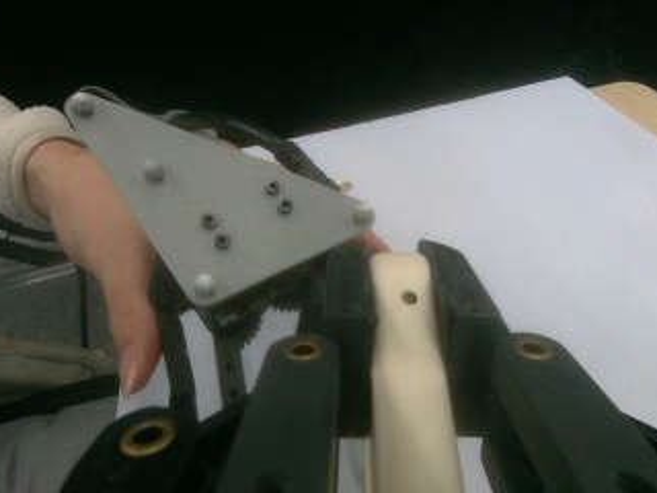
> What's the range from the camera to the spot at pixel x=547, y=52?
Around 122.5 cm.
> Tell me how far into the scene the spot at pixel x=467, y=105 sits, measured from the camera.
Its depth is about 49.5 cm.
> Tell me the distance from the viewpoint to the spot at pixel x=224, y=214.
13.7 cm.
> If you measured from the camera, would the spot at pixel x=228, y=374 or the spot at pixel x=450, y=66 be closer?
The spot at pixel x=228, y=374, it seems.
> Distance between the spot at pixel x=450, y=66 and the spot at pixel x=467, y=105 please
My estimate is 61.6 cm.
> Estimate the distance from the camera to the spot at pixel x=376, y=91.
It's roughly 95.3 cm from the lens.
